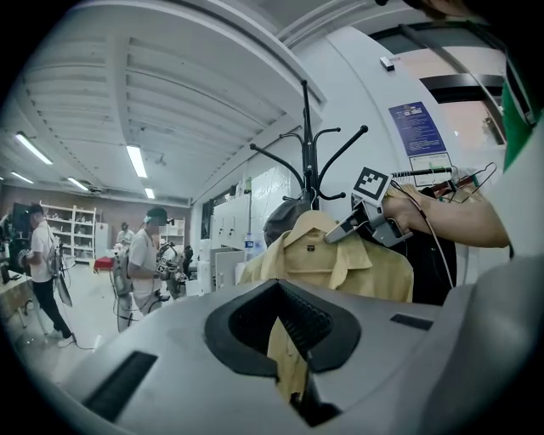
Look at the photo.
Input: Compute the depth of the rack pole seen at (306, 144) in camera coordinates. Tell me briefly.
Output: I'd say 16 inches.
